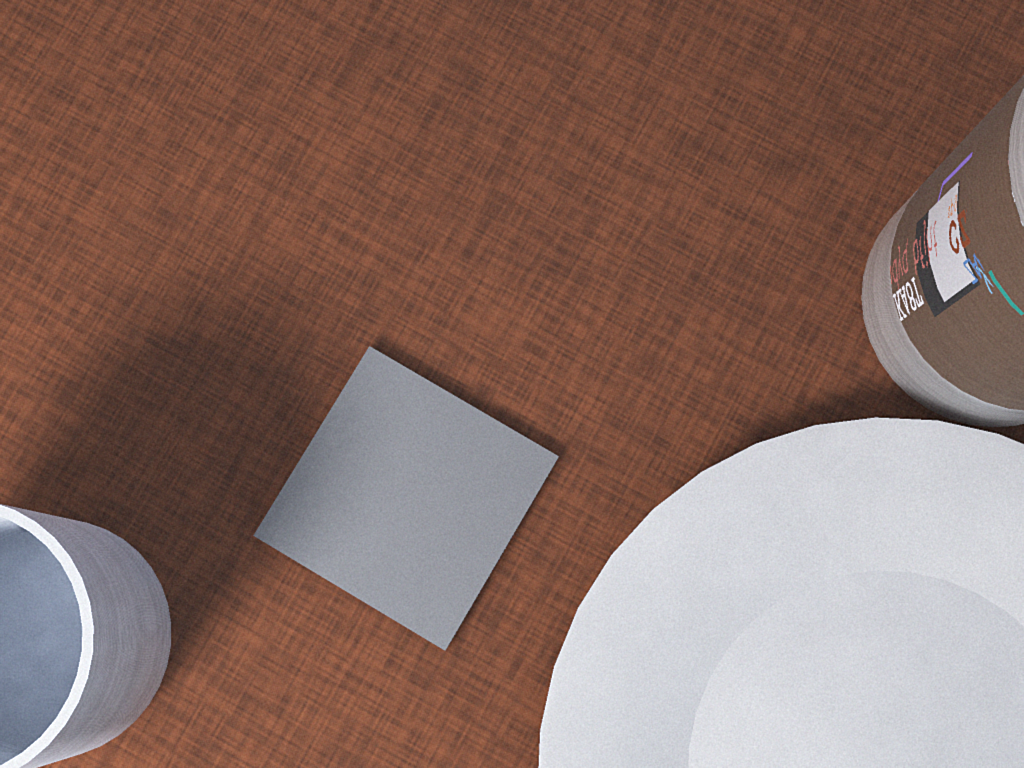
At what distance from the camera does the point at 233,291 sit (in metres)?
0.511

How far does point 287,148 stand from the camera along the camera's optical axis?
51.9 centimetres

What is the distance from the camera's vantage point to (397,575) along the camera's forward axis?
49.0cm

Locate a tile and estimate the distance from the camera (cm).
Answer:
(406, 497), 49.4 cm

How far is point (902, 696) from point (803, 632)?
0.125 ft

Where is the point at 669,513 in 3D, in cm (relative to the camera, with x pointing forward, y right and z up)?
(47.9, 5.1, -4.2)

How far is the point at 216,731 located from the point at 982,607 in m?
0.257

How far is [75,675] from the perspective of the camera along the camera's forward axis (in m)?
0.486

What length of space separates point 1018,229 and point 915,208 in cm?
9.4

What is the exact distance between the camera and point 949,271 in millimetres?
411

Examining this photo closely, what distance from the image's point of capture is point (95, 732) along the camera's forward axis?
443 mm

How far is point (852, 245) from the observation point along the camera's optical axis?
51.2 centimetres

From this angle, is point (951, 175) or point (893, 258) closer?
point (951, 175)

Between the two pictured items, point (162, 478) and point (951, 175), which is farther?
point (162, 478)

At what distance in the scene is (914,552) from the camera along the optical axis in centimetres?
48.9

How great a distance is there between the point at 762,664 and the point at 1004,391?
0.392ft

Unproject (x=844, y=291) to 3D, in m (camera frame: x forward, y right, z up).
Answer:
(0.509, 0.115, 0.032)
